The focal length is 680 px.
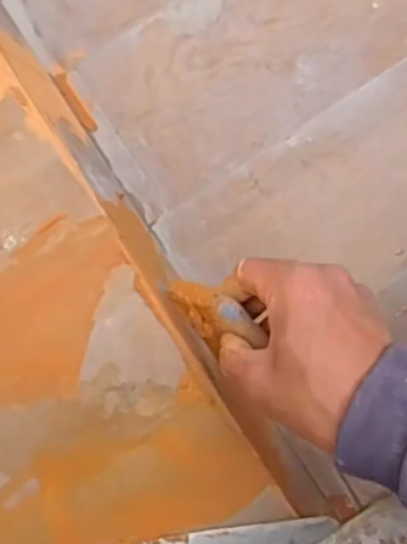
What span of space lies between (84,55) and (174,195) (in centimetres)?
14.4

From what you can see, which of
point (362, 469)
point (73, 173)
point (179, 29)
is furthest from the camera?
point (179, 29)

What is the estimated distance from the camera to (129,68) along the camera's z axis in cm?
57.5

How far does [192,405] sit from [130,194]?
21.0 centimetres

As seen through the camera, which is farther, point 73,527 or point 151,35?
point 151,35

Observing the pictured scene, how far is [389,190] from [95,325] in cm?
27.9

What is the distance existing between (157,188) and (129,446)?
0.23 m

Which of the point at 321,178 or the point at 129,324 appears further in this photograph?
the point at 321,178

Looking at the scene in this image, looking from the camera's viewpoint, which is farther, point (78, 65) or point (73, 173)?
point (78, 65)

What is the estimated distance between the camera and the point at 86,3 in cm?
57.5

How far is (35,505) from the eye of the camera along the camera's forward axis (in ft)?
1.50

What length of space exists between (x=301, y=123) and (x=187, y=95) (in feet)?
0.33

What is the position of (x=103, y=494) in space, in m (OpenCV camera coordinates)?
(-0.065, 0.143, 0.454)

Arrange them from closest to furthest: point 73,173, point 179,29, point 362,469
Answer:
point 362,469 → point 73,173 → point 179,29

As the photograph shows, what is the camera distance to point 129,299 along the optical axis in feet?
1.46

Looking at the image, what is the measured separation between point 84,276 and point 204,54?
240mm

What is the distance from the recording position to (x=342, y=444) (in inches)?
12.81

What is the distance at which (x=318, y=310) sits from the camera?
1.131ft

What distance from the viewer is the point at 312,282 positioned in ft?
1.16

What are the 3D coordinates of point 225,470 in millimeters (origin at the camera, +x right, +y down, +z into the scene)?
(13, 125, 450)

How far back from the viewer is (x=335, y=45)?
0.56 metres

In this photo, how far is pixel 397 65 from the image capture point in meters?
0.56

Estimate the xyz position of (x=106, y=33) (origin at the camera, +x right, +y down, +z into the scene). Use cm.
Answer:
(-8.4, -20.7, 57.5)
